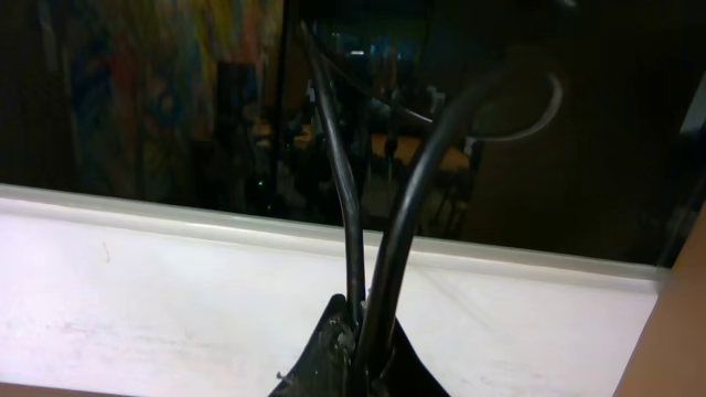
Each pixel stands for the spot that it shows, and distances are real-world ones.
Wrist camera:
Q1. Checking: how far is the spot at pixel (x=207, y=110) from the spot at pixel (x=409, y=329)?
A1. about 0.50 meters

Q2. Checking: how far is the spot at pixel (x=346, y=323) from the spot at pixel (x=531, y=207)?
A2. about 0.61 meters

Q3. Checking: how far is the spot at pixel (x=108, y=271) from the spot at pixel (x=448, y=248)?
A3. about 0.55 meters

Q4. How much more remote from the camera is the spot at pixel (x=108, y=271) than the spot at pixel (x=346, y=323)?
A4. about 0.51 meters

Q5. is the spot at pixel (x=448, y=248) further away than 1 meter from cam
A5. no

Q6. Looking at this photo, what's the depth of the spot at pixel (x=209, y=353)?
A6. about 0.63 meters

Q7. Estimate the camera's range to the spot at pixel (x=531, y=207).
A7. about 0.60 meters

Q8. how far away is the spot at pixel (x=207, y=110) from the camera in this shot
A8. about 0.58 meters

